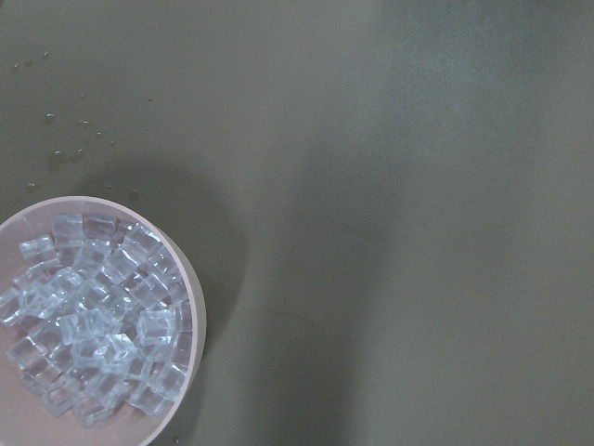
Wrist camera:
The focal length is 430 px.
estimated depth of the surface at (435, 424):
35.7 cm
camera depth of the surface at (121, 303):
34.7 cm
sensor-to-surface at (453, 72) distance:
38.2 cm
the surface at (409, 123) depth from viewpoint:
38.4 cm
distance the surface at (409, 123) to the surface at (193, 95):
20.8 cm
